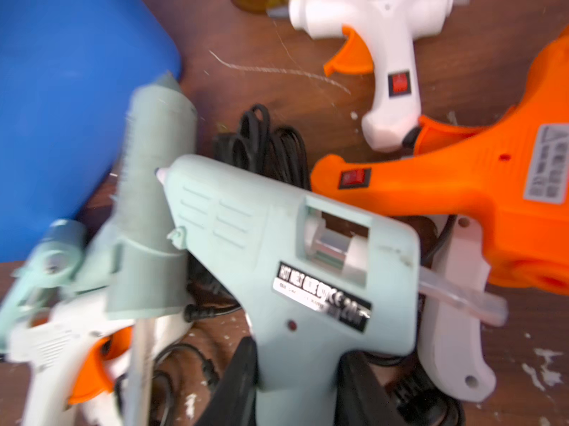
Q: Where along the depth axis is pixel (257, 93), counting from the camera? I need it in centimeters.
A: 20.3 cm
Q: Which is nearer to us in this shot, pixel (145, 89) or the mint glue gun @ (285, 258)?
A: the mint glue gun @ (285, 258)
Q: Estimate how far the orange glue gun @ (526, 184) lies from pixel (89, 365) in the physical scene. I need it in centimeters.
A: 25.9 cm
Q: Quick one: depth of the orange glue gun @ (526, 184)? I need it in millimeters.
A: 79 mm
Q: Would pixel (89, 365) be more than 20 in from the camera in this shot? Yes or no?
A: no
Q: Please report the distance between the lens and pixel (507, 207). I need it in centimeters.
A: 8.0 cm
